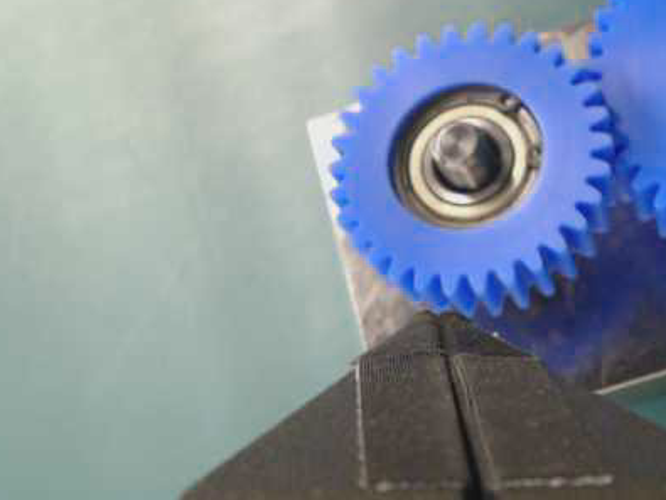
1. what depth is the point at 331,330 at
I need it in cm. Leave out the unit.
31.5
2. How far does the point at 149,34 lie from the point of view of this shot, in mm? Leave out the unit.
367
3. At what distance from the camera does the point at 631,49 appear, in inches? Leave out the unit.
9.6
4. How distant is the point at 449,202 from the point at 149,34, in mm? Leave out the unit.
165
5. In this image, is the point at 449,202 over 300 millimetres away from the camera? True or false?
false
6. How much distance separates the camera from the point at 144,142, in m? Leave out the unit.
0.356
